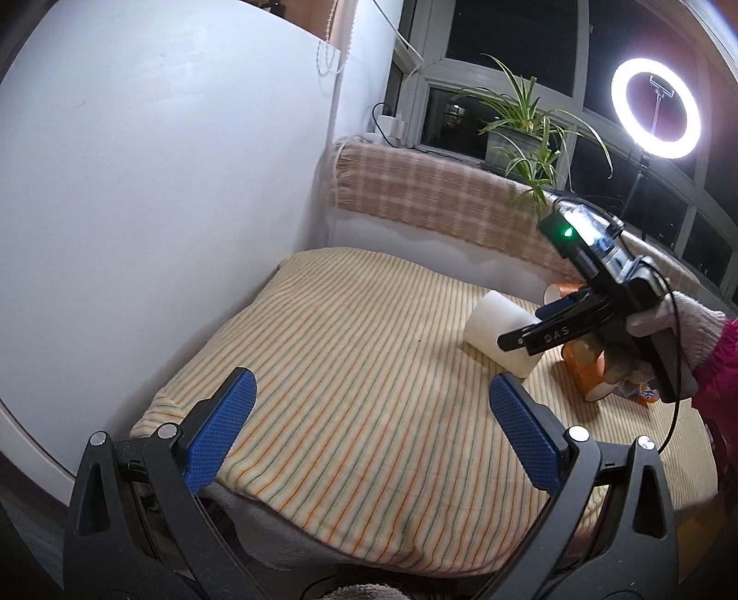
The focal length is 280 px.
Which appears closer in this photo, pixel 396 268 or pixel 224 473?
pixel 224 473

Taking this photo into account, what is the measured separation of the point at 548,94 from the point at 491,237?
93.9cm

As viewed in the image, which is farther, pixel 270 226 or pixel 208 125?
pixel 270 226

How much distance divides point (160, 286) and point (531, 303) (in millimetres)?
569

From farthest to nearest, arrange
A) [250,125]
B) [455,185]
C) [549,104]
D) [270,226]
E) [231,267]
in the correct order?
1. [549,104]
2. [455,185]
3. [270,226]
4. [231,267]
5. [250,125]

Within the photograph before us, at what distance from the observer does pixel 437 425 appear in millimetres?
234

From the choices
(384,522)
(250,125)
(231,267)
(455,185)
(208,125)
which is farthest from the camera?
(455,185)

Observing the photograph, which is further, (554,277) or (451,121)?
(451,121)

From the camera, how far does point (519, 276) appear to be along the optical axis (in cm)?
50.1

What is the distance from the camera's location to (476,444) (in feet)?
0.71

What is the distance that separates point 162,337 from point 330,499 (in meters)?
0.26

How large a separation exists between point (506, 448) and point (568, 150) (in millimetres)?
1242

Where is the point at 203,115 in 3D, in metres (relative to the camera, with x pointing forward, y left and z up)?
(0.222, 0.177, 0.188)

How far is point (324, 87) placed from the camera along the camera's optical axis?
0.41m

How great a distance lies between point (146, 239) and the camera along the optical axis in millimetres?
215

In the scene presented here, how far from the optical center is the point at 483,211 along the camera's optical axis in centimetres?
46.7

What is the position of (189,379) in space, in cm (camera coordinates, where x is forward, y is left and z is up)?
(21.7, 16.7, -8.1)

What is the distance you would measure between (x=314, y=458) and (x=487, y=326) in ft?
0.74

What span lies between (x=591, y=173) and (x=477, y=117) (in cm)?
57.8

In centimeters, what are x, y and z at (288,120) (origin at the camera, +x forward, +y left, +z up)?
(36.3, 12.3, 26.0)

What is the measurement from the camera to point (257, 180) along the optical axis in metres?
0.36

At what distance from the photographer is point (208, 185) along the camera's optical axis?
0.27 meters

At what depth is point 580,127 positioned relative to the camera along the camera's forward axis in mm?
803
